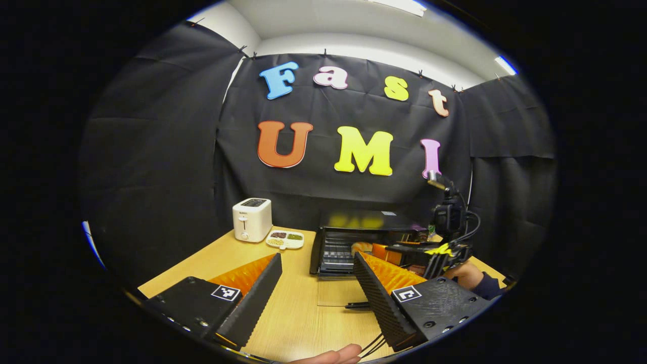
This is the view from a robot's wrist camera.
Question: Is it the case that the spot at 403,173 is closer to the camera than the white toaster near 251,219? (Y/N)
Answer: N

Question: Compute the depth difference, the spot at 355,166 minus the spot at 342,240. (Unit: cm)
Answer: 28.2 centimeters

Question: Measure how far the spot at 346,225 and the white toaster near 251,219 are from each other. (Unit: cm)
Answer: 33.6 centimeters

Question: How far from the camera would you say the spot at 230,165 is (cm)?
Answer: 76.9 centimeters

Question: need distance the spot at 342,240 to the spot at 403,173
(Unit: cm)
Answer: 57.1 centimeters

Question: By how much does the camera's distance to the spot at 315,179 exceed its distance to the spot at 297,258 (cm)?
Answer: 35.3 centimeters

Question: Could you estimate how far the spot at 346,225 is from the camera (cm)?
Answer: 39.5 centimeters

